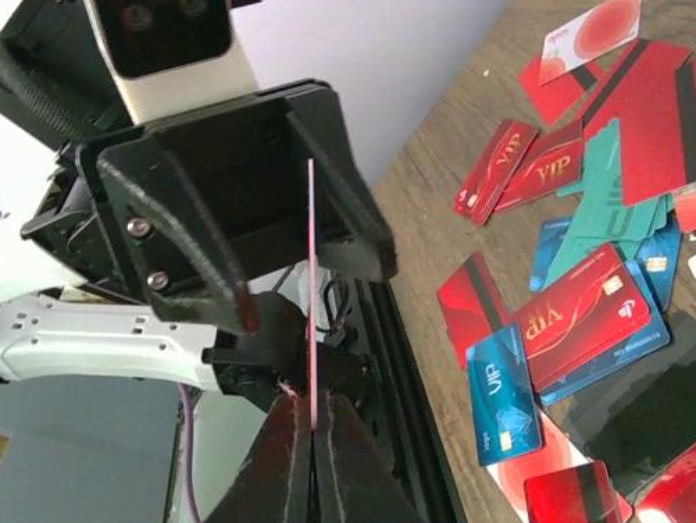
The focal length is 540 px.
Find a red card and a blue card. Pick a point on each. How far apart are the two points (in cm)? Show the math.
Red card: at (504, 153), depth ≈ 46.0 cm
Blue card: at (504, 408), depth ≈ 35.4 cm
Gap in the image plane ≈ 18.6 cm
Depth gap = 46.0 − 35.4 = 10.6 cm
Total distance = √(gap in the image plane² + depth gap²) = √(18.6² + 10.6²) = 21.4 cm
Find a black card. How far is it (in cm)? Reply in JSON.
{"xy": [634, 419], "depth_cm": 27.9}
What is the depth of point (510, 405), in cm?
35.0
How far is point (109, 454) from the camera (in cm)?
301.4
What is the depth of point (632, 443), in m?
0.275
